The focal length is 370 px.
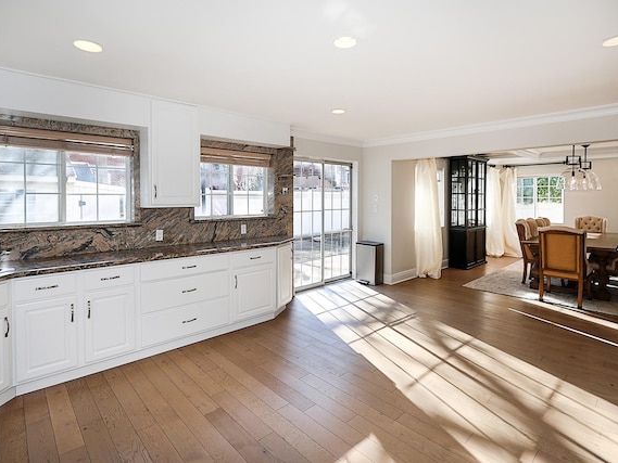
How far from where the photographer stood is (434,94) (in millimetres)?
3485

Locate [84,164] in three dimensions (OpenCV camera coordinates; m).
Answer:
(-2.15, -0.65, 3.50)

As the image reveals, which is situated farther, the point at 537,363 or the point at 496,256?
the point at 496,256

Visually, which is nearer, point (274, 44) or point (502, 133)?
point (274, 44)

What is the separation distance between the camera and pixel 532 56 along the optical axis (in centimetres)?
260

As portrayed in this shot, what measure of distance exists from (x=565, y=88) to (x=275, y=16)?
2792 millimetres

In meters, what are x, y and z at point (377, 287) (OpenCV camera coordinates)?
(1.11, 0.91, 5.93)

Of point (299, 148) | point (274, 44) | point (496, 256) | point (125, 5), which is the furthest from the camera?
point (496, 256)

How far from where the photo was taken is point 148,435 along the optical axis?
7.35ft

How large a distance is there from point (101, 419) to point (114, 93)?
270 cm

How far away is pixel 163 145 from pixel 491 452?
365cm

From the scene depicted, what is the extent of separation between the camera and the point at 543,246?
506cm

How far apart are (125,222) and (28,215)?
0.78 m

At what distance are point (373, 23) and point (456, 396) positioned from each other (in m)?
2.58

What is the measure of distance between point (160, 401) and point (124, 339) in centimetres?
79

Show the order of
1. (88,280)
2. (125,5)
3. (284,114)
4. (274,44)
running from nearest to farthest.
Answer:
1. (125,5)
2. (274,44)
3. (88,280)
4. (284,114)

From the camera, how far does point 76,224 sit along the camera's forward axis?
11.2 ft

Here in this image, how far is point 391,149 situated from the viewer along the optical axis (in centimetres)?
595

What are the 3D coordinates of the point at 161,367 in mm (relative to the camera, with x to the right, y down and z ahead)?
(-1273, 1170, 3153)

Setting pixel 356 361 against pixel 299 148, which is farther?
pixel 299 148

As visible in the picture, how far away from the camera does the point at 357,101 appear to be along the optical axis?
3.72 m

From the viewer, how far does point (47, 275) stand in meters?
2.73

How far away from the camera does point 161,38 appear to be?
7.45 feet
